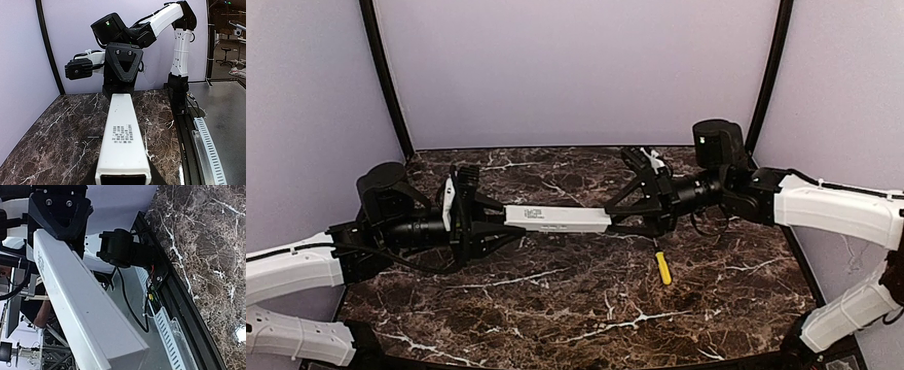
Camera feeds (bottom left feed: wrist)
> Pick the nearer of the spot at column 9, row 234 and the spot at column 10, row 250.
The spot at column 9, row 234
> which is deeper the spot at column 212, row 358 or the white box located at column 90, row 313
The spot at column 212, row 358
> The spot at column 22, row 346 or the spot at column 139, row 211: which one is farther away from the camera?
The spot at column 22, row 346
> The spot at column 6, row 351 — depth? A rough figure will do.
310 centimeters
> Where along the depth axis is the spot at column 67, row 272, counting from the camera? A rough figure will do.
14 centimeters
